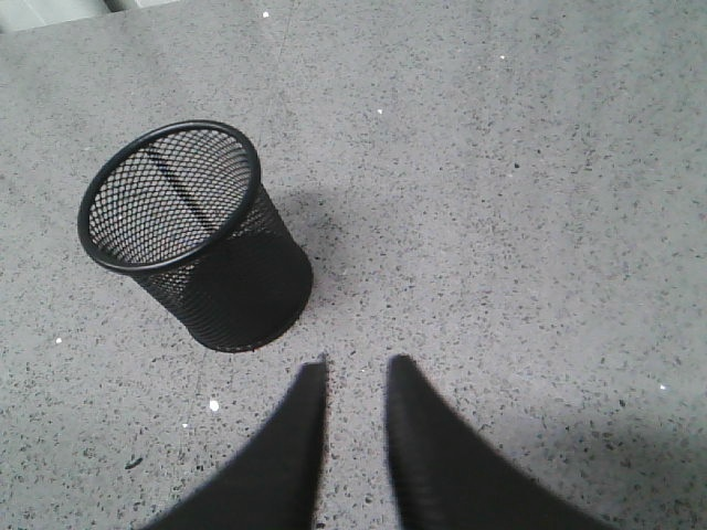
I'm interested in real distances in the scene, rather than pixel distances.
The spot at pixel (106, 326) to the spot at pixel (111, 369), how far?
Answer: 3.1cm
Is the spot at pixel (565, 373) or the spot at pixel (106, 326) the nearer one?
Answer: the spot at pixel (565, 373)
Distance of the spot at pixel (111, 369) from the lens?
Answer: 31.7cm
